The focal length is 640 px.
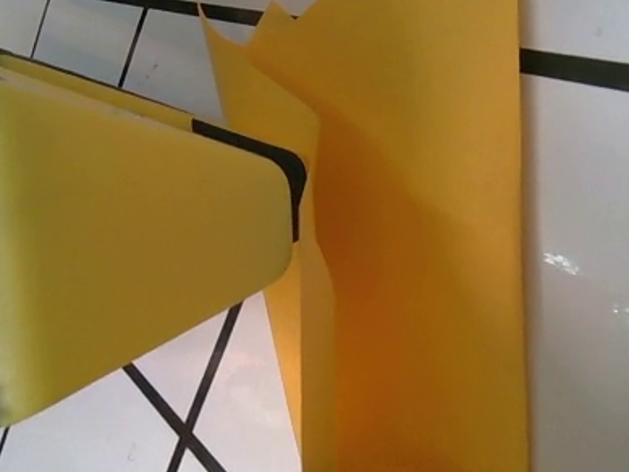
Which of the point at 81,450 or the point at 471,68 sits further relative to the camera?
the point at 81,450

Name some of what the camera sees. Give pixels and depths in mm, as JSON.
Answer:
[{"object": "paper", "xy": [427, 261], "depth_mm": 110}]

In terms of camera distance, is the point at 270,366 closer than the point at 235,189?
No

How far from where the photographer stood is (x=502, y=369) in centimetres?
9.7

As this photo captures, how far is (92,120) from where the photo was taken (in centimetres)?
6.6

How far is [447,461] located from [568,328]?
0.028 metres

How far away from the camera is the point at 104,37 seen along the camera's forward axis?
233mm

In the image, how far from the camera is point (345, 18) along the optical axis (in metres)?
0.135

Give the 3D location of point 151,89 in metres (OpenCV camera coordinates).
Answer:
(-0.051, -0.045, 0.200)

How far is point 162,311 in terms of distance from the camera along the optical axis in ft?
0.238

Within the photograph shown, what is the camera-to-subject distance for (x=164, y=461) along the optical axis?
15.6 cm

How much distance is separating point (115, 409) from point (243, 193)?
123 mm

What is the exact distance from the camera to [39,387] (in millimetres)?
63

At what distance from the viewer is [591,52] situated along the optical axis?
0.327ft

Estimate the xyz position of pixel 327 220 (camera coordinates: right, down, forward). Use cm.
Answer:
(0.2, -0.3, 12.7)

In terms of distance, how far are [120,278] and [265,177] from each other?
0.076 ft

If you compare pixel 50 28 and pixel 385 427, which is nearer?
pixel 385 427
